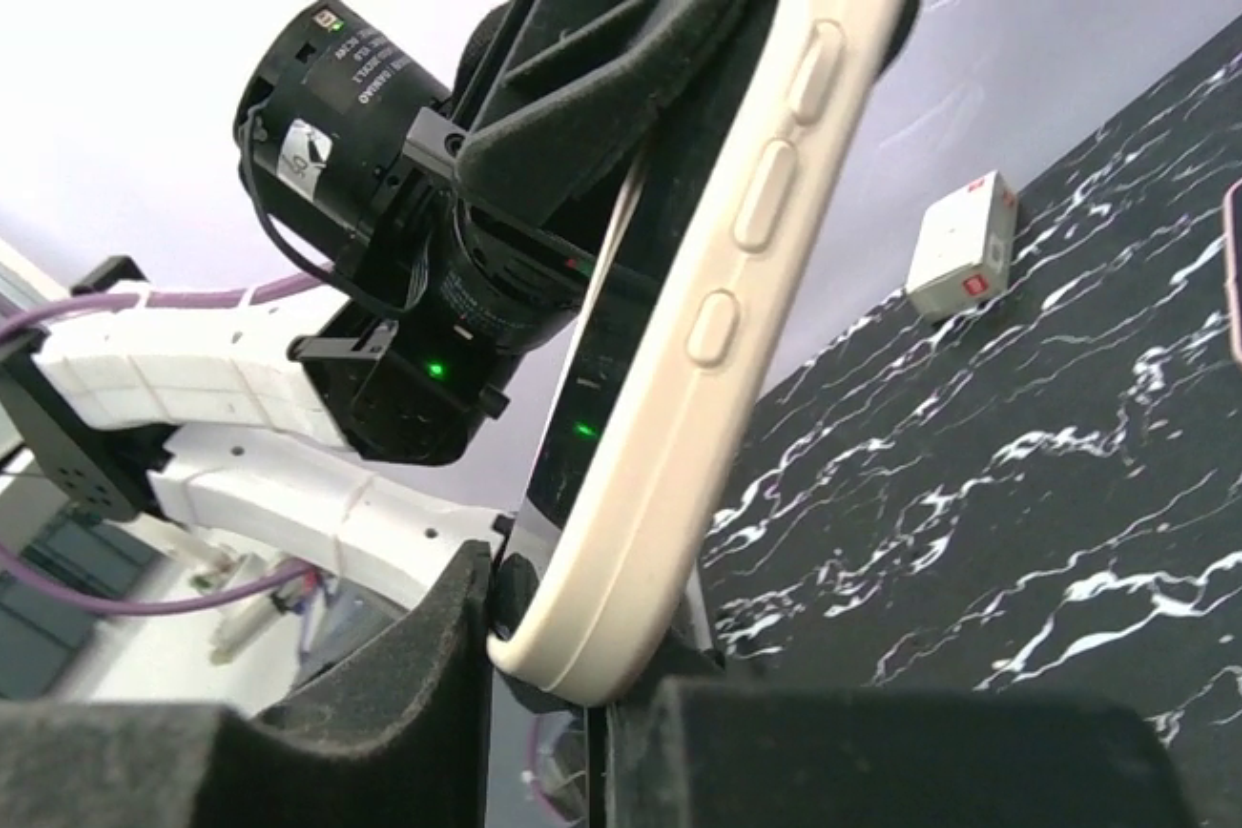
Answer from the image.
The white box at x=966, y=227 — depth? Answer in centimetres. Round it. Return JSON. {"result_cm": 57}
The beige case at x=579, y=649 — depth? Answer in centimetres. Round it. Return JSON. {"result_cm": 10}
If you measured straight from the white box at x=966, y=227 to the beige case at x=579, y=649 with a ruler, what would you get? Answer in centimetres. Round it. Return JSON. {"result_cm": 57}
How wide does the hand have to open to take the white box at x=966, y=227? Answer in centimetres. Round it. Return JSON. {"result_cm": 6}
